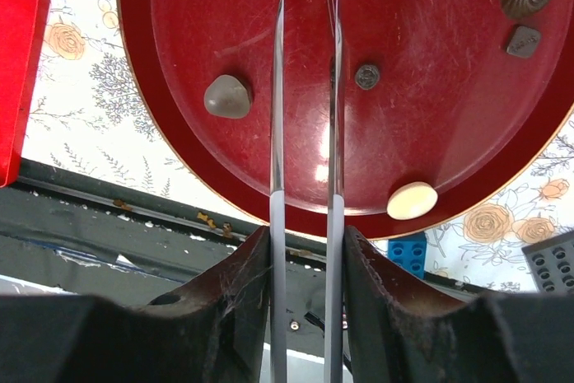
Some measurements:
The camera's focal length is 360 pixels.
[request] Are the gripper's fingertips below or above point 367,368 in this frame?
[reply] In the frame, the gripper's fingertips are above point 367,368.
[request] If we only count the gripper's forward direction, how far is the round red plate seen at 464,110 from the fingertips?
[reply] Looks like 0.13 m.
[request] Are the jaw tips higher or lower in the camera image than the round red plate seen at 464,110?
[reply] The jaw tips are lower in the camera image.
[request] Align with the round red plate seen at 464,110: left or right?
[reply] Right, that's it.
